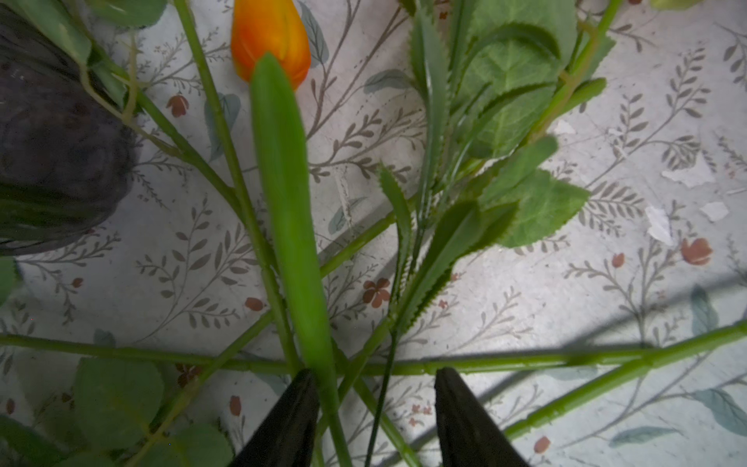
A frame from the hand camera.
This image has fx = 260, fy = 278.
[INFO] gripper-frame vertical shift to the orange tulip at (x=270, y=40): up: 10.5 centimetres
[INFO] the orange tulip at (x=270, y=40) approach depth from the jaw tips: 6.2 centimetres
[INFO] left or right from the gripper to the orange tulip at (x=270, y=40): left
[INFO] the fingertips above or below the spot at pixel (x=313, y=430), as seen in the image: above
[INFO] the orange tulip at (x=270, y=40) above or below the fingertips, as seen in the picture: above
